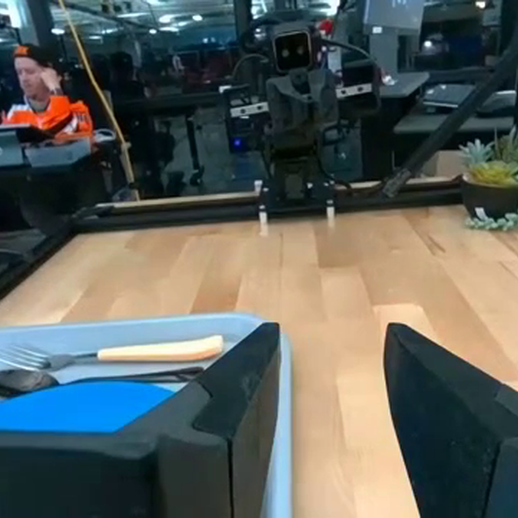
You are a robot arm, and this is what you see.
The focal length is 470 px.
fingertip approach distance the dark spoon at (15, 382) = 9 in
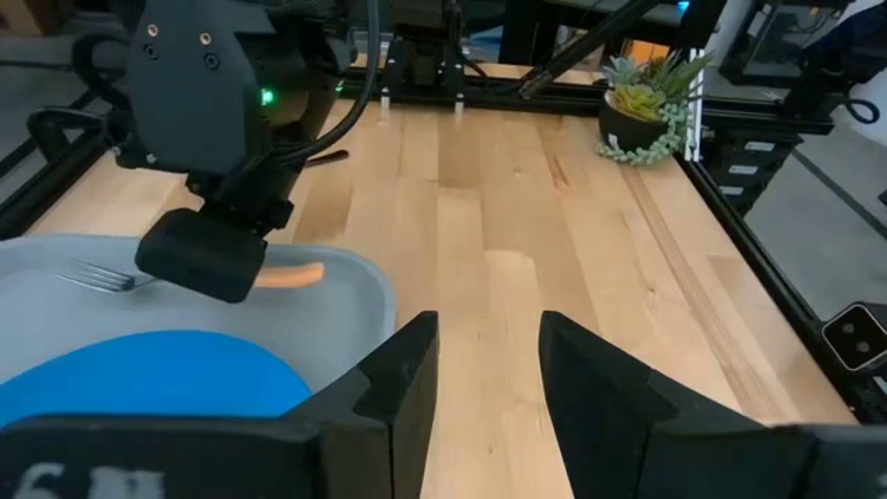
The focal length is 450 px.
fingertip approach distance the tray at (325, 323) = 9 in
